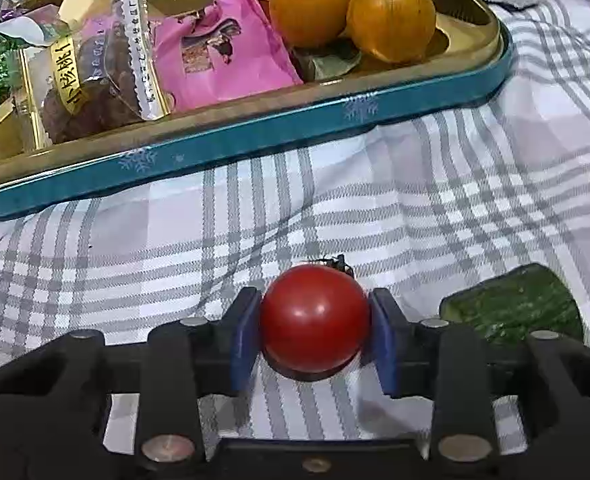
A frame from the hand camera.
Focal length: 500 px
Between pixel [575, 156] and the tray at [247, 141], what's the distance in centimeters? Round it.
15

Between the checked cloth at [179, 229] and the red tomato at [314, 316], what's the distance in centimeters? Round it.
9

Between pixel [399, 171] and pixel [297, 288], what's the distance in centimeters? Round it.
9

